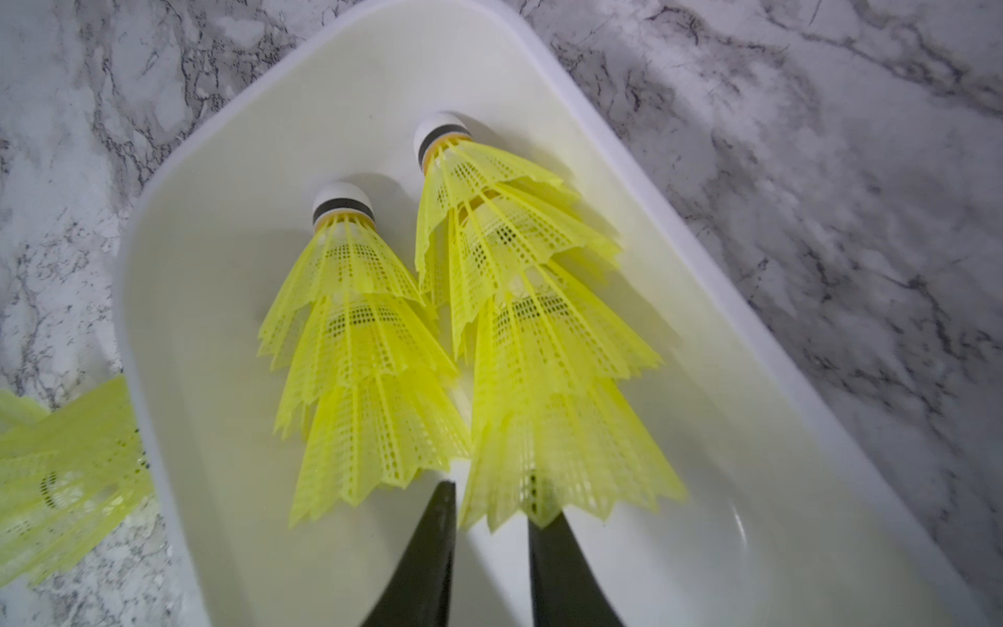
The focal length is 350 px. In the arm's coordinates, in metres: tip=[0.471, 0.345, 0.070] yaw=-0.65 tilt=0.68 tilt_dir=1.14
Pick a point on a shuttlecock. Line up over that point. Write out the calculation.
Shuttlecock: pixel (74, 475)
Going straight down, the gripper lands at: (491, 504)
Gap right in the picture ≈ -0.177 m
Gap up in the picture ≈ -0.007 m (measured parallel to the ground, though from here the point appears above the landing spot)
Picture right, in the arm's axes = (cos(yaw), sin(yaw)) = (cos(-0.65), sin(-0.65)) = (0.796, -0.605)
Picture up, in the arm's axes = (-sin(yaw), cos(yaw)) = (0.605, 0.796)
Move = gap right * picture right + gap up * picture up = -0.177 * (0.796, -0.605) + (-0.007) * (0.605, 0.796) = (-0.145, 0.102) m
Goal = tip + move = (0.471, 0.345) + (-0.145, 0.102) = (0.326, 0.447) m
Distance to move = sqrt((-0.145)^2 + 0.102^2) = 0.177 m
Lined up already (within 0.02 m)? 0.177 >= 0.02, so no
